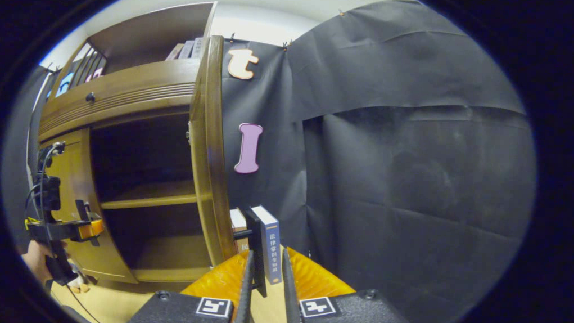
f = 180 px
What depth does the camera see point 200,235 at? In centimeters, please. about 63.4 cm
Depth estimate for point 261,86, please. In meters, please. about 1.060 m
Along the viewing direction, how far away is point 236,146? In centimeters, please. about 101.2 cm
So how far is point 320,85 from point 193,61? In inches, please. about 25.1 in
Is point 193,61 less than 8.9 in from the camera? no
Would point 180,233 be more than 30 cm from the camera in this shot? yes
